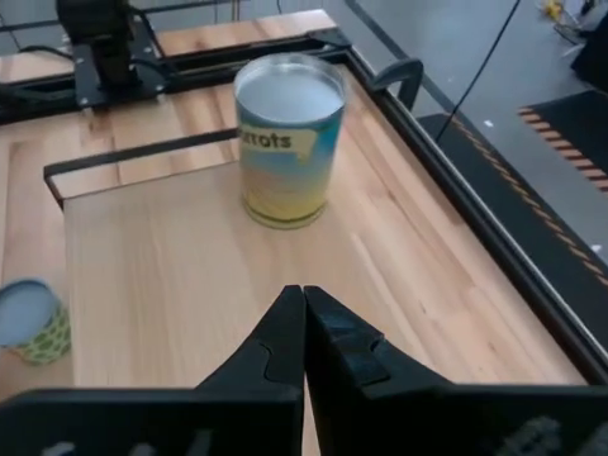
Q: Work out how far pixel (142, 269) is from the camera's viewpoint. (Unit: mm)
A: ~269 millimeters
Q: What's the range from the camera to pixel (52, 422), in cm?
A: ~3.3 centimeters
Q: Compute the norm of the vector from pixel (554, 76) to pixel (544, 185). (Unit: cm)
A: ~87.6 centimeters
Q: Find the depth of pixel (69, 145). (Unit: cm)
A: ~53.4 centimeters
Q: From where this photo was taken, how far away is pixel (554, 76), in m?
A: ~2.287 meters
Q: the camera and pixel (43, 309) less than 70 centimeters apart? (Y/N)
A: Y
